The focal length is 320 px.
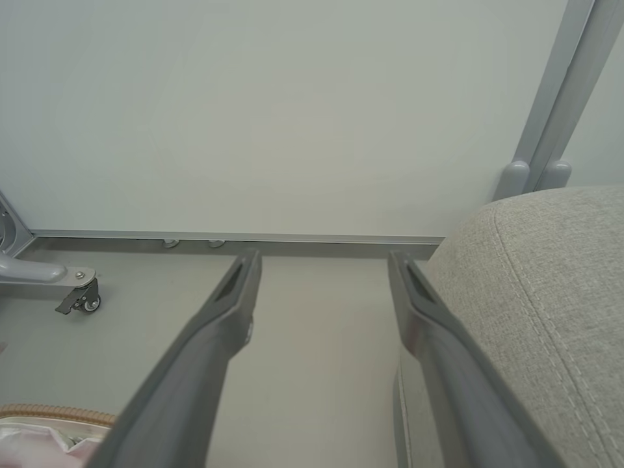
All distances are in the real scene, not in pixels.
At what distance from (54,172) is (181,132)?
0.276 m

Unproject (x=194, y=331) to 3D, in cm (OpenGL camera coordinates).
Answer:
(-2.9, -2.4, -7.8)

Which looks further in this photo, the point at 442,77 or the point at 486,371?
the point at 442,77

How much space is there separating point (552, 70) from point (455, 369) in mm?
510

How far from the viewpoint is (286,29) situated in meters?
0.403

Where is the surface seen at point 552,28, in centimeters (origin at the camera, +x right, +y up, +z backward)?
(29.8, 25.4, -37.9)

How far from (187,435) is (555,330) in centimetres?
18.6

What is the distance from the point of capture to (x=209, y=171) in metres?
0.547

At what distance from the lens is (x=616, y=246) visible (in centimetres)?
18.4

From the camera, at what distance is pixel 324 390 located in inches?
18.25

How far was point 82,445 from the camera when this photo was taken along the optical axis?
321 millimetres

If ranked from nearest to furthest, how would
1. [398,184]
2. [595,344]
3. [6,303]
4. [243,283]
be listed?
[243,283], [595,344], [398,184], [6,303]

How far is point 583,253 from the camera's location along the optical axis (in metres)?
0.189

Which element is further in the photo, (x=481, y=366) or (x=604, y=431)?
(x=604, y=431)

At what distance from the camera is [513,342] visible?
177 millimetres

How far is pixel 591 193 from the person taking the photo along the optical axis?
23.6 centimetres

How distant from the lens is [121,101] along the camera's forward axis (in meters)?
0.479

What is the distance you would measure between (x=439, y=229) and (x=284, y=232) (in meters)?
0.290

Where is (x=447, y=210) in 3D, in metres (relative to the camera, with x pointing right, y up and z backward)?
(0.238, 0.040, -0.558)

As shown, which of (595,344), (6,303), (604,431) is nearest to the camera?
(604,431)

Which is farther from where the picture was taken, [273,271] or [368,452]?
[273,271]

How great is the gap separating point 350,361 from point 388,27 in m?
0.470

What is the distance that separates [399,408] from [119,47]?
2.073 ft
